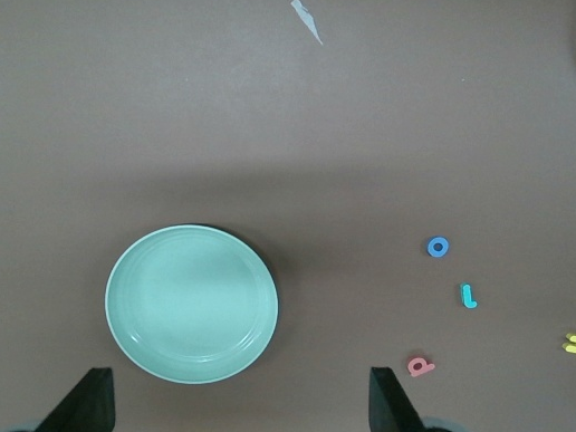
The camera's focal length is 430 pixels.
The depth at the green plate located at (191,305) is five hundred twelve millimetres.
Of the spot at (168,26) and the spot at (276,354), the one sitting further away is the spot at (276,354).
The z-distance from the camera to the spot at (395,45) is four hundred seventy-three millimetres.
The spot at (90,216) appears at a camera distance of four hundred eighty-nine millimetres.
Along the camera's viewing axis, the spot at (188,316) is five hundred fifteen millimetres out.
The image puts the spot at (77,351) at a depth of five hundred twenty-two millimetres.
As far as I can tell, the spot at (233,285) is five hundred nine millimetres from the camera.
